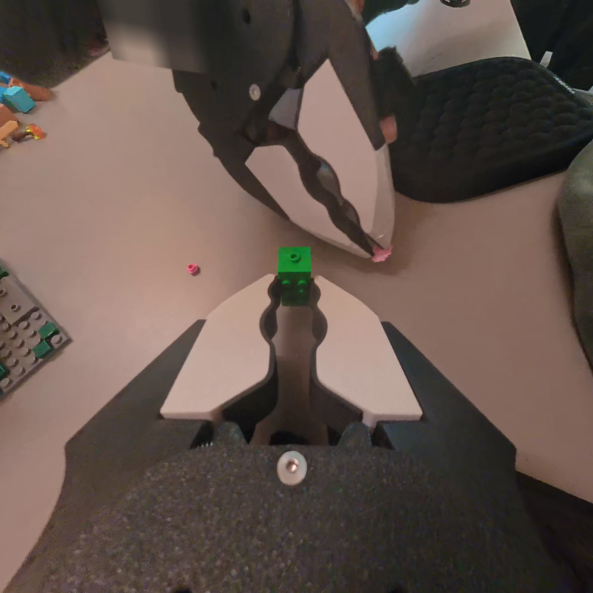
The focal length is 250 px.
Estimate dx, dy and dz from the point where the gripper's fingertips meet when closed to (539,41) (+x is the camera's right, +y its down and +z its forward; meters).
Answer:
(0.625, -0.646, 0.495)

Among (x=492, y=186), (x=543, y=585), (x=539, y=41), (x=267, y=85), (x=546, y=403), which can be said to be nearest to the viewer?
(x=543, y=585)

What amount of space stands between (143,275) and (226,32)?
14.1 centimetres

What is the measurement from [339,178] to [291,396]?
0.121m

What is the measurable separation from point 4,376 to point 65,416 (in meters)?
0.045

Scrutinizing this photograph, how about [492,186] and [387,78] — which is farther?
[492,186]

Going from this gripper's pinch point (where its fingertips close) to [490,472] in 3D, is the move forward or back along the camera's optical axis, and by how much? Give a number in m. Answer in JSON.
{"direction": "back", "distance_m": 0.091}

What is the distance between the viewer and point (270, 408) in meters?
0.075

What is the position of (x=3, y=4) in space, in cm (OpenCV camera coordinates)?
(-6.4, -6.3, 5.4)

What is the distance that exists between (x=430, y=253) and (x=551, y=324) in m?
0.082

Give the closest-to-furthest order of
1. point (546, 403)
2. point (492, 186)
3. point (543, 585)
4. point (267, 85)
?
point (543, 585)
point (267, 85)
point (546, 403)
point (492, 186)

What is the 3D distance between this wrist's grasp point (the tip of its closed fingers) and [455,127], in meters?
0.181

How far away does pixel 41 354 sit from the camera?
0.483 feet

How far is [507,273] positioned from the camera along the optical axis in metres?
0.168

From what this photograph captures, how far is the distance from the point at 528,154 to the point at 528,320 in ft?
0.401

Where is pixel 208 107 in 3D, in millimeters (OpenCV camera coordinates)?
(-46, -99, 130)

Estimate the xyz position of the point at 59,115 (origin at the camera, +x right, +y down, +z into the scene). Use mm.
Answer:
(-228, -174, 239)

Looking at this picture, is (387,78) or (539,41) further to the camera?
(539,41)

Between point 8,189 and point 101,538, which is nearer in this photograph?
point 101,538

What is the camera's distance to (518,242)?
0.577 feet

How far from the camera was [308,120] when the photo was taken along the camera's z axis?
4.62 inches

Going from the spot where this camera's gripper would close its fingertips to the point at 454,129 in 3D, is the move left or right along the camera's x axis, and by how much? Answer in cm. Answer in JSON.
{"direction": "right", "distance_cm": 12.3}

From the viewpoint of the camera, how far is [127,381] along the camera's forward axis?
14.7 centimetres

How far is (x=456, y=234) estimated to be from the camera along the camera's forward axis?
0.180 meters

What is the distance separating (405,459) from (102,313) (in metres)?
0.188

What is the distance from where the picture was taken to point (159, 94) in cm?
24.9

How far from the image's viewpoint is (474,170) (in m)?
0.177
